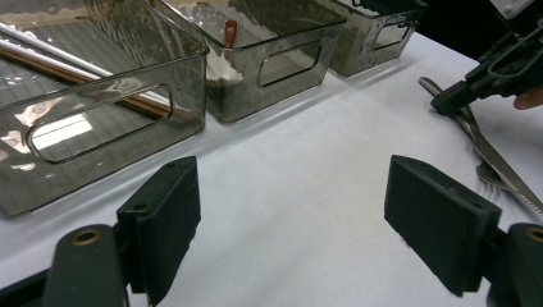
Measured in 3D, the distance from the knife at (x=500, y=166) to the surface at (x=228, y=123) is 27.0 cm.
Out of the surface at (x=267, y=166) and the knife at (x=500, y=166), closest to the camera is the surface at (x=267, y=166).
Seen from the camera, the surface at (x=176, y=45) lies at a depth of 23.0 cm.
Seen from the camera, the surface at (x=228, y=123) lies at a depth of 26.1 cm.
Depth comparison of the surface at (x=211, y=186) and the surface at (x=55, y=59): the farther is the surface at (x=55, y=59).
The surface at (x=40, y=133) lies at roughly 21.4 cm from the camera.
The real-world distance between the surface at (x=273, y=189) and the surface at (x=176, y=45) is approximately 14.4 cm.
